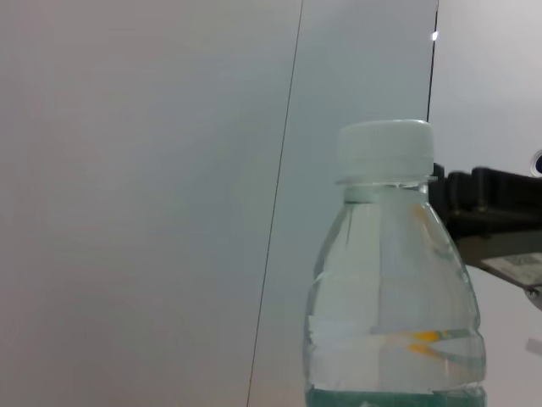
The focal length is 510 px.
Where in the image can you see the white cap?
(385, 152)

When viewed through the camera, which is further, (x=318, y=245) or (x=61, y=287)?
(x=318, y=245)

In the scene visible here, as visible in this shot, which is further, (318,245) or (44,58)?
(318,245)

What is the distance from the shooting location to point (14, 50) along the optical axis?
39.3cm

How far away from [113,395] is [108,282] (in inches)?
3.84

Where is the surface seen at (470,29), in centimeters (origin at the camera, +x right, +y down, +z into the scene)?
(37.8, -32.6, 96.2)

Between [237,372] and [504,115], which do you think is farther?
[504,115]

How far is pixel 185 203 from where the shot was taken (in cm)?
51.4

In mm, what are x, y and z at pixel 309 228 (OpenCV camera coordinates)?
(58, 30, 678)

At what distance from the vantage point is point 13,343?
0.39 metres

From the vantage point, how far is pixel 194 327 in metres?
0.52

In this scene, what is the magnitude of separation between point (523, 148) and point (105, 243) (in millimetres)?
710

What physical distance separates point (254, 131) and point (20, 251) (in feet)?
0.97

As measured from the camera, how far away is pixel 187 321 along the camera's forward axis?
514 mm

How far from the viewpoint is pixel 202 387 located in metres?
0.53

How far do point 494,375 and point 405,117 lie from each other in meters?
0.44

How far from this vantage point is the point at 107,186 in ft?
1.47

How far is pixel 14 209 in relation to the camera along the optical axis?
1.274 ft
